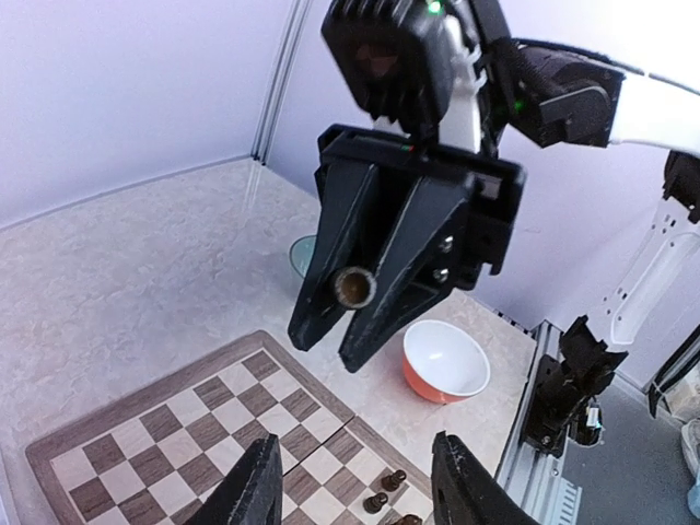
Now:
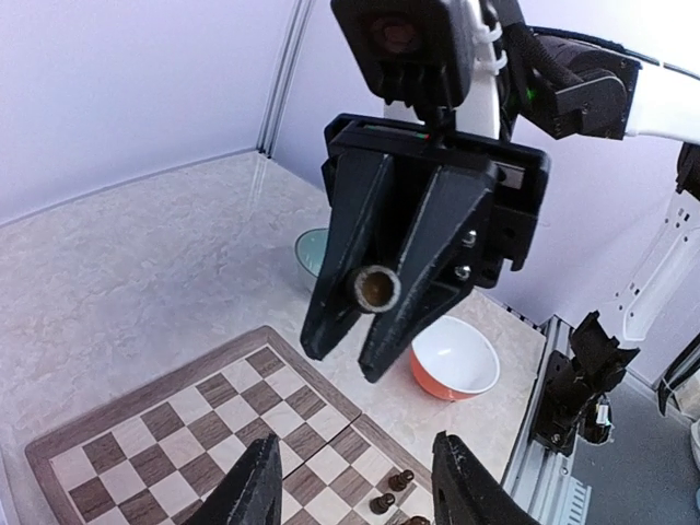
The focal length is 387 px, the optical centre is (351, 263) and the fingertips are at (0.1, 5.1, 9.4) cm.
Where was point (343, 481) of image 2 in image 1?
[338, 481]
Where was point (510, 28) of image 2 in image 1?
[497, 43]
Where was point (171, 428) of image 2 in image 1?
[169, 429]
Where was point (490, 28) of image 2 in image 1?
[469, 51]
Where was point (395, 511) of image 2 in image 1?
[388, 510]
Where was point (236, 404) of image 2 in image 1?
[233, 406]
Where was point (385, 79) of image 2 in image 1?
[370, 98]
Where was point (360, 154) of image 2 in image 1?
[349, 164]
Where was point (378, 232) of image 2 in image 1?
[363, 237]
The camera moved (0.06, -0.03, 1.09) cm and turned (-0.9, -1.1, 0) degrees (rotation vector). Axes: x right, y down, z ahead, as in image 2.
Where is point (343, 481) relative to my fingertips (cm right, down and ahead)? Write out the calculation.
Match in image 1: (338, 481)
Lens distortion: too large to triangulate
Depth ≈ 30.0 cm
Right of the camera ≈ -0.6 cm
Down from the camera ≈ 19.0 cm
Offset = (right, down, depth) − fingertips = (-0.6, 19.0, 30.0) − (0.1, 5.1, 9.4) = (-0.7, 13.9, 20.6) cm
Would closing now pinch that exact spot? no
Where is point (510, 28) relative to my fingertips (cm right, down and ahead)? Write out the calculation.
Match in image 1: (497, 43)
Lens distortion: too large to triangulate
Depth ≈ 17.4 cm
Right of the camera ≈ 8.8 cm
Down from the camera ≈ -12.9 cm
Offset = (right, down, depth) − fingertips = (8.8, -12.9, 17.4) − (0.1, 5.1, 9.4) = (8.7, -18.0, 8.0) cm
Would closing now pinch that exact spot? no
